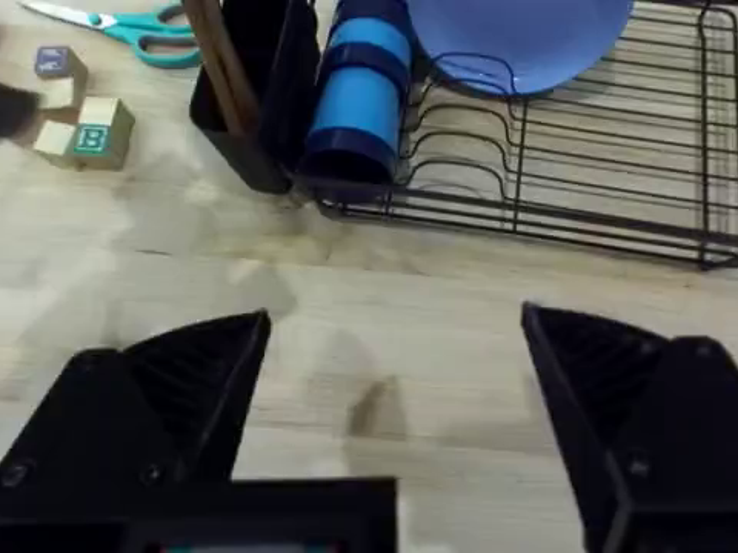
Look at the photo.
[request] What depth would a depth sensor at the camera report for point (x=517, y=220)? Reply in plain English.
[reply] Measured from the camera, point (x=517, y=220) is 48.8 cm away.
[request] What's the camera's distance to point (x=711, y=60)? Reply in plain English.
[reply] The estimated depth of point (x=711, y=60) from the camera is 53.5 cm.
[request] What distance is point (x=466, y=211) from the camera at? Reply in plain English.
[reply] Point (x=466, y=211) has a depth from the camera of 49.7 cm.
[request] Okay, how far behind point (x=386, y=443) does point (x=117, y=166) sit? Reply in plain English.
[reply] Along the optical axis, point (x=117, y=166) is offset behind point (x=386, y=443) by 8.1 cm.
